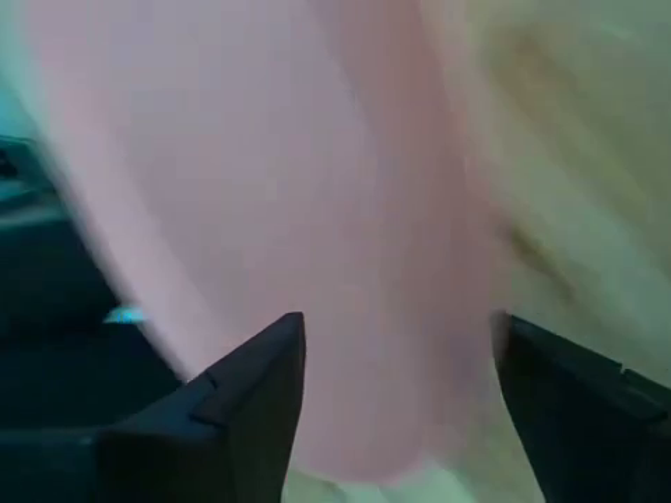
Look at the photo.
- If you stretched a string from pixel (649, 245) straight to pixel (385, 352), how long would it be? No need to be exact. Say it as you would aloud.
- nine centimetres
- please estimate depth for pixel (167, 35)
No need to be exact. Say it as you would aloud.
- seventeen centimetres
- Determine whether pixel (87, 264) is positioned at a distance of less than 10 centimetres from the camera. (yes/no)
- no
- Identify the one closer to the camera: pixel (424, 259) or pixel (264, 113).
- pixel (424, 259)
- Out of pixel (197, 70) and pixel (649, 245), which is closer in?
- pixel (649, 245)
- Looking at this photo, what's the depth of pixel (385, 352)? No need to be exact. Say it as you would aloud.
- fifteen centimetres
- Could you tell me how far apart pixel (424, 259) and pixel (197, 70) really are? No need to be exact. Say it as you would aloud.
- eleven centimetres
